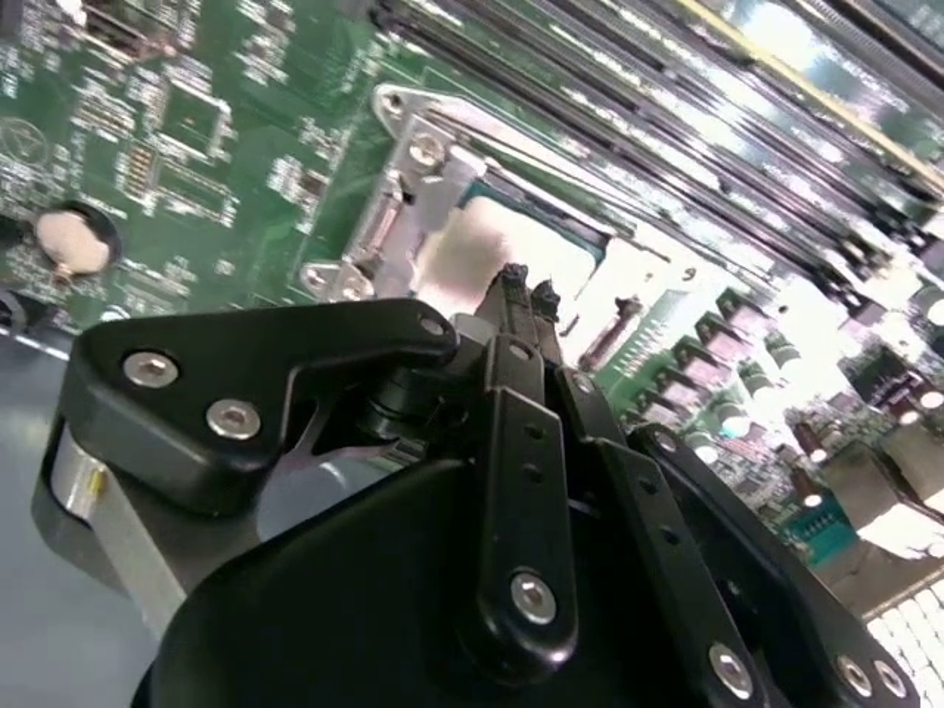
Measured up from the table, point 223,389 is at 0.093 meters.
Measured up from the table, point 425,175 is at 0.000 meters.
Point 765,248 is 0.000 meters above the table.
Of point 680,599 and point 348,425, point 348,425 is lower.
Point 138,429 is 0.102 meters above the table.
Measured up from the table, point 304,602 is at 0.117 meters.
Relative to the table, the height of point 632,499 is 0.089 meters.
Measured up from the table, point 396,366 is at 0.066 meters.
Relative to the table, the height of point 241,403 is 0.094 meters.
